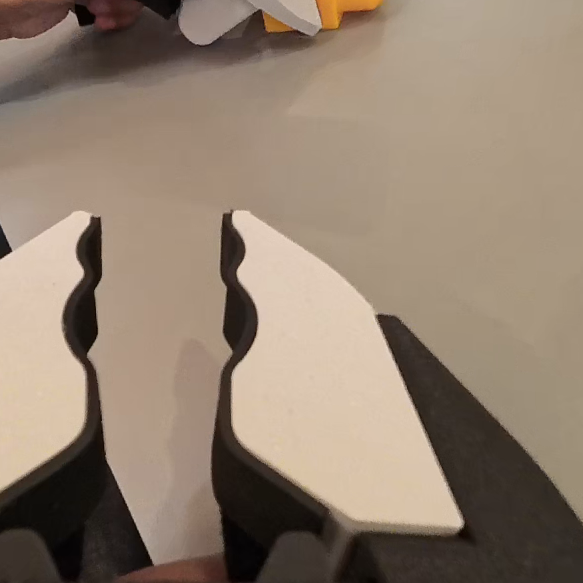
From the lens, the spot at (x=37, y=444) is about 7 cm away.
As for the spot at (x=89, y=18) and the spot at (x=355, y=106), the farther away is the spot at (x=89, y=18).
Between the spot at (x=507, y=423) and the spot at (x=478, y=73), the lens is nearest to the spot at (x=507, y=423).
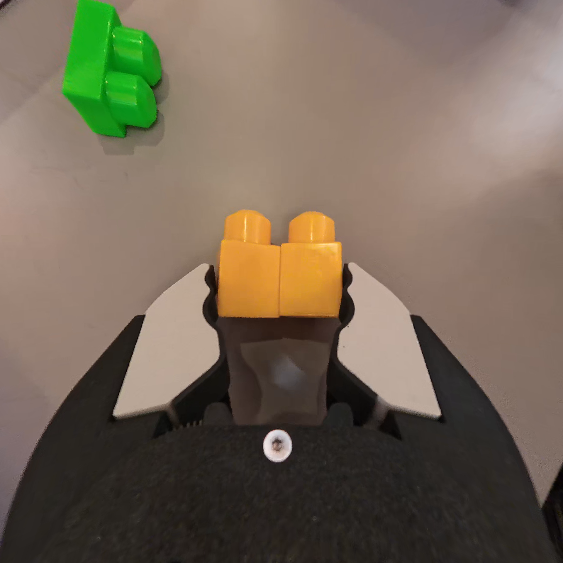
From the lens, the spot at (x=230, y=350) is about 15 cm away.
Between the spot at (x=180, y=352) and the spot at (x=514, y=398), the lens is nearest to the spot at (x=180, y=352).
